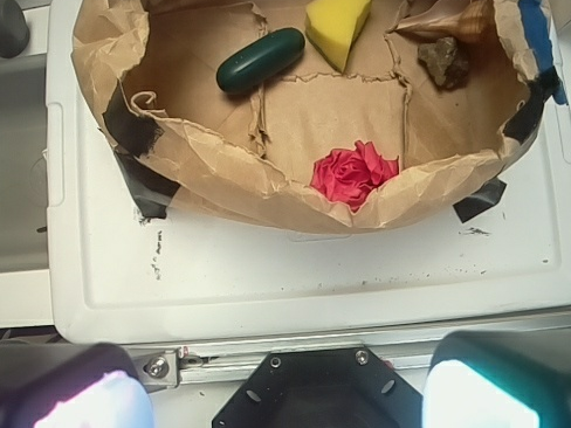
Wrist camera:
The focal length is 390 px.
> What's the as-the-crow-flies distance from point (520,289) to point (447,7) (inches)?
8.0 in
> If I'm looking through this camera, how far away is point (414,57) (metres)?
0.296 m
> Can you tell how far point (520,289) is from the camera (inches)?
10.8 in
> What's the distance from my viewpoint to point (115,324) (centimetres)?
27.2 cm
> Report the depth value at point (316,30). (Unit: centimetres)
27.5 cm
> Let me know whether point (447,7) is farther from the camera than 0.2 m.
yes
